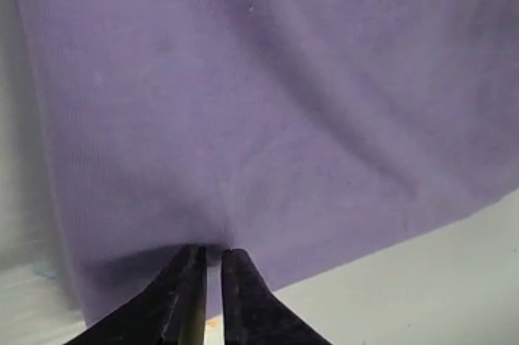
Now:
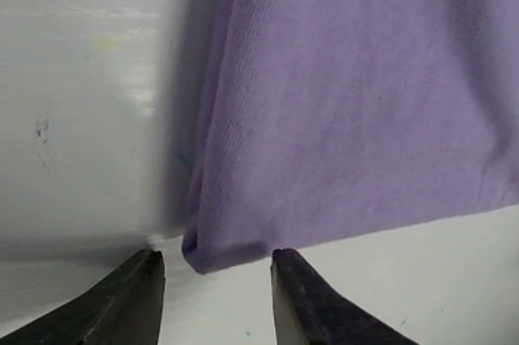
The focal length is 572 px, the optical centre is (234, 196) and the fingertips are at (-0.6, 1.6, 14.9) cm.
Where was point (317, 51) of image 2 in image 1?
[150, 168]
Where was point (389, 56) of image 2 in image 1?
[241, 149]
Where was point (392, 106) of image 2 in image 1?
[260, 192]
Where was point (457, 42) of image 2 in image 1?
[313, 118]
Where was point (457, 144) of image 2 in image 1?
[352, 205]
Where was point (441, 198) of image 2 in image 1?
[358, 240]
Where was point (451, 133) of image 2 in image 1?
[339, 198]
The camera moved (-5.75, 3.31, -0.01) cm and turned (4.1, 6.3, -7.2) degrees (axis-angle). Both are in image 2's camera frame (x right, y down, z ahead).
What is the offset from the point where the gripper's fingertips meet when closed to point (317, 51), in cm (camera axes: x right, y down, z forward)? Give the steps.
In image 1: (150, 168)
Lens distortion: small
With the camera's turn undone = (150, 168) rotated by (-4.1, -6.3, 7.2) degrees = (86, 194)
Disparity in x = 86 − 317 = -231 px
Pixels from centre = 86 − 234 = -148 px
Depth = (focal length × move right − pixels from centre × move ahead) / disparity = (572 × (-5.75) − (-148) × (-0.01)) / (-231) = (-3289 − 1.48) / (-231) = -3290.48 / (-231) = 14.2 cm
Right of the camera = (x − centre x) × depth / focal length = (317 − 234) × 14.2 / 572 = 2.1 cm
Down from the camera = (y − centre y) × depth / focal length = (51 − 196) × 14.2 / 572 = -3.6 cm
From the fingertips = (right, down, depth) − fingertips = (2.1, -3.6, 14.2) − (-0.6, 1.6, 14.9) = (2.7, -5.2, -0.7) cm
Between the fingers? no
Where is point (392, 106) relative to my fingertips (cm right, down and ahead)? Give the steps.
In image 1: (260, 192)
Lens distortion: small
With the camera's turn undone = (260, 192) rotated by (-4.1, -6.3, 7.2) degrees = (195, 232)
Disparity in x = 195 − 392 = -197 px
Pixels from centre = 195 − 234 = -39 px
Depth = (focal length × move right − pixels from centre × move ahead) / disparity = (572 × (-5.75) − (-39) × (-0.01)) / (-197) = (-3289 − 0.39) / (-197) = -3289.39 / (-197) = 16.7 cm
Right of the camera = (x − centre x) × depth / focal length = (392 − 234) × 16.7 / 572 = 4.6 cm
Down from the camera = (y − centre y) × depth / focal length = (106 − 196) × 16.7 / 572 = -2.6 cm
From the fingertips = (right, down, depth) − fingertips = (4.6, -2.6, 16.7) − (-0.6, 1.6, 14.9) = (5.2, -4.2, 1.8) cm
Between the fingers? no
